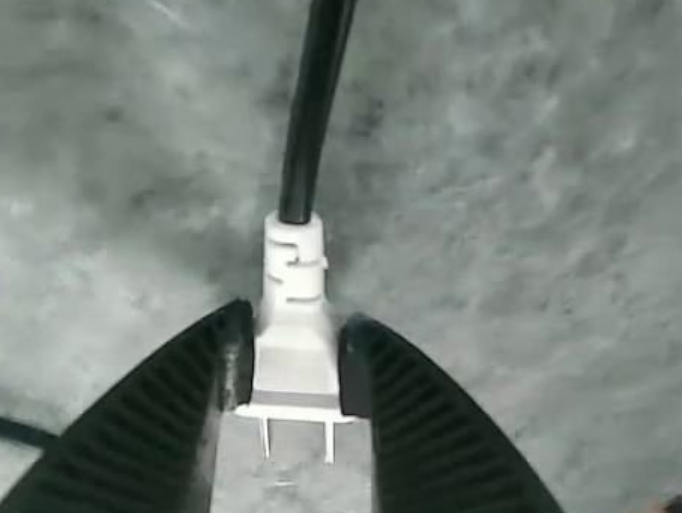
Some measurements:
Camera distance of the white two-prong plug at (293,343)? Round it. Looks like 5 in.
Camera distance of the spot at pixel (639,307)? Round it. Looks like 6 in.
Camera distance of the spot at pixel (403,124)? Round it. Looks like 5 in.
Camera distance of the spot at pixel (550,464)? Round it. Looks like 7 in.
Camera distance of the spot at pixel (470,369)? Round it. Looks like 6 in.
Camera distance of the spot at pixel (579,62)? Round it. Looks like 5 in.
